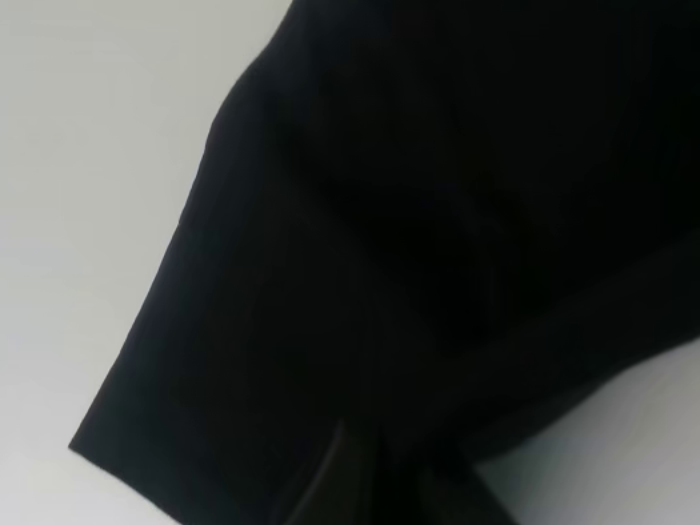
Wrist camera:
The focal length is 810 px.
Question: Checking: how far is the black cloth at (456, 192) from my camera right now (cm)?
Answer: 25 centimetres, roughly.

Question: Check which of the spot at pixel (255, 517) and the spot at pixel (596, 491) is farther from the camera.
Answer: The spot at pixel (255, 517) is the farther one.

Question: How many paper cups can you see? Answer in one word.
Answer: Zero

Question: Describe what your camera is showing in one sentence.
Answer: A large piece of black, fabric-like material with folds fills most of the view against a plain, pale surface.

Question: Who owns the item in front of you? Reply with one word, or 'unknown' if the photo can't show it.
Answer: Unknown

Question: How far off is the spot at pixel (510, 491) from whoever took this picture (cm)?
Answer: Roughly 24 centimetres.

